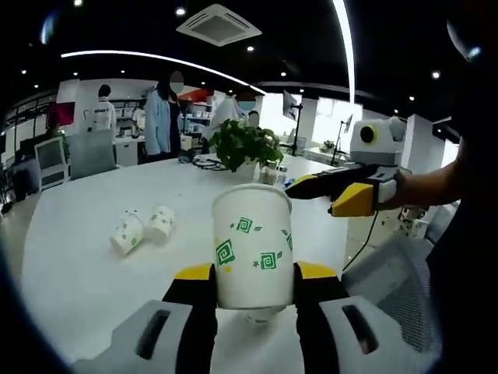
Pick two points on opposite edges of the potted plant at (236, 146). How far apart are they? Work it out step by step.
True size ≈ 38.7 cm
Edge pixels: (211, 139), (282, 159)
Apparent size = √((282 − 211)² + (159 − 139)²) = 74 px
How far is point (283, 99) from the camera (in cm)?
187.0
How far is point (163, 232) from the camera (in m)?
0.335
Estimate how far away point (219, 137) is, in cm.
77.9
